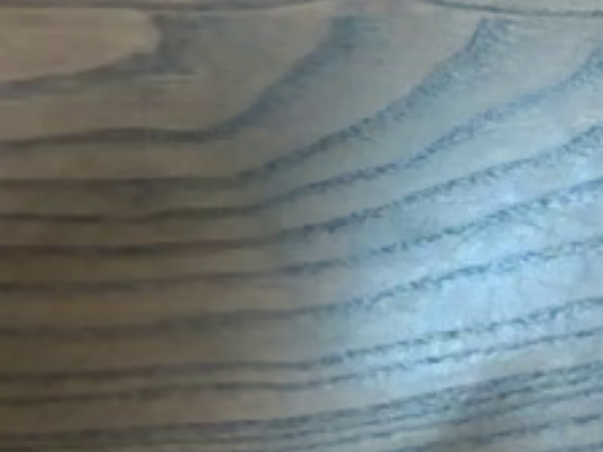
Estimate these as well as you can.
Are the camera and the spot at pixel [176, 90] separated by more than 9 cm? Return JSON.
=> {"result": true}
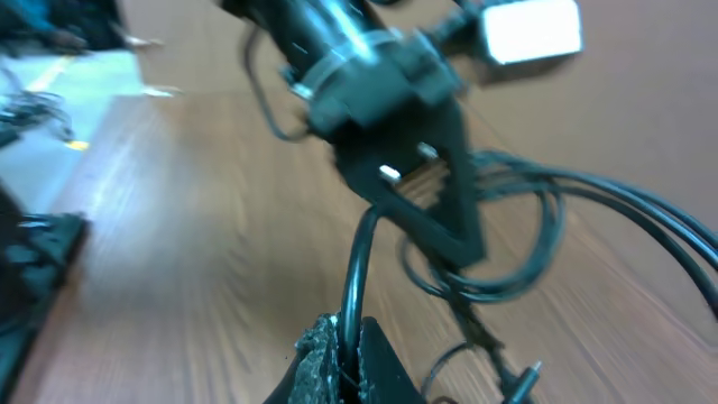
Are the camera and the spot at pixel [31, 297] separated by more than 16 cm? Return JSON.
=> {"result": true}
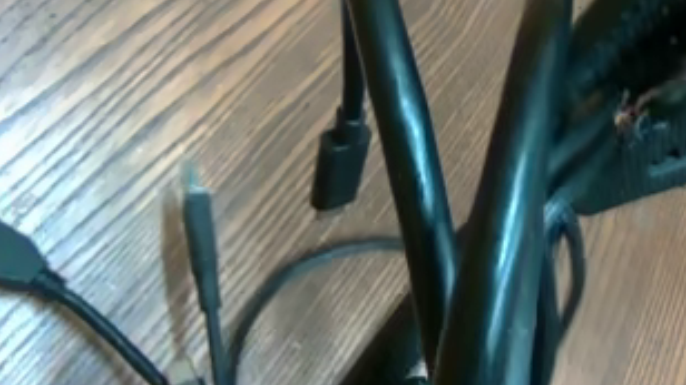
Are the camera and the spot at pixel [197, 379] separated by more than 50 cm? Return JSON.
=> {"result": false}
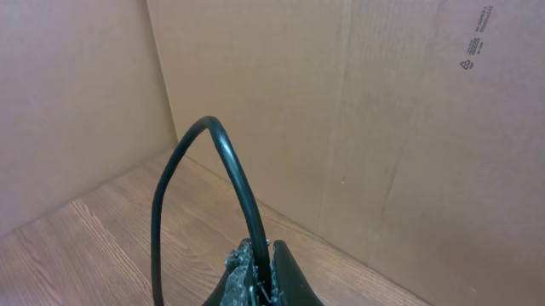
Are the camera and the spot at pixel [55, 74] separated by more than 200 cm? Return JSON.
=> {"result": false}
